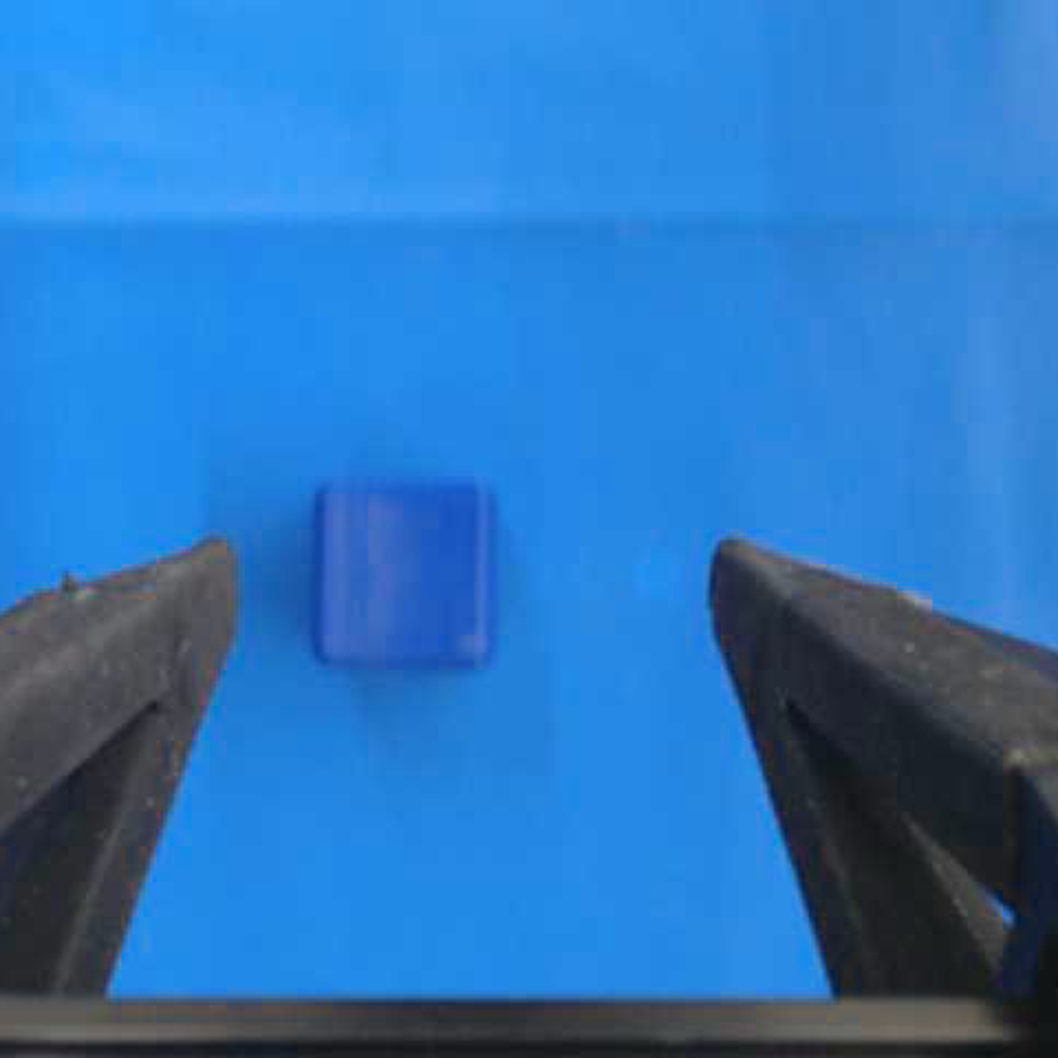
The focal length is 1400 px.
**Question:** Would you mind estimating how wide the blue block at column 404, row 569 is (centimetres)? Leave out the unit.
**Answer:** 3.8

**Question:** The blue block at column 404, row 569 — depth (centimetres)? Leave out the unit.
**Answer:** 29.5

